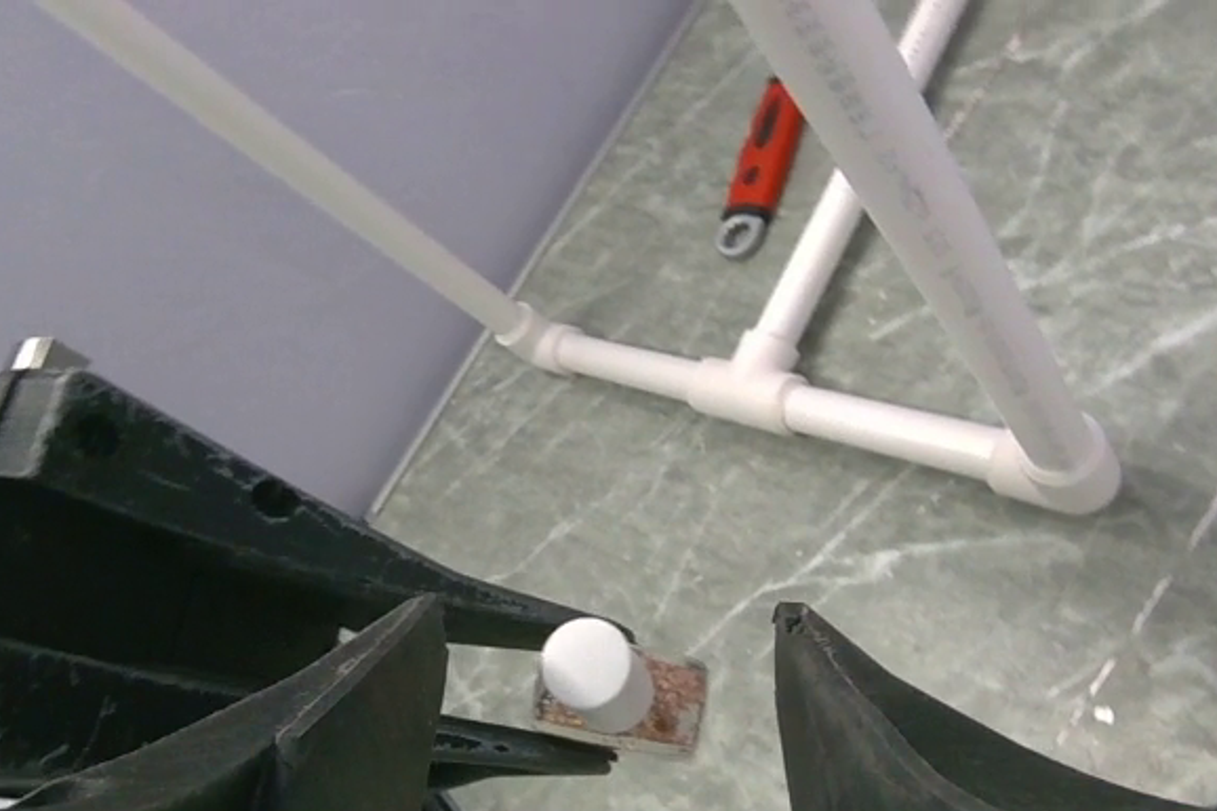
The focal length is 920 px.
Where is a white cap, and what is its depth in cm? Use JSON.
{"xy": [592, 668], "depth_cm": 15.3}
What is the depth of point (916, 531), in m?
0.445
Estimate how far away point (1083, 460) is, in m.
0.357
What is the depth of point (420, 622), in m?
0.132
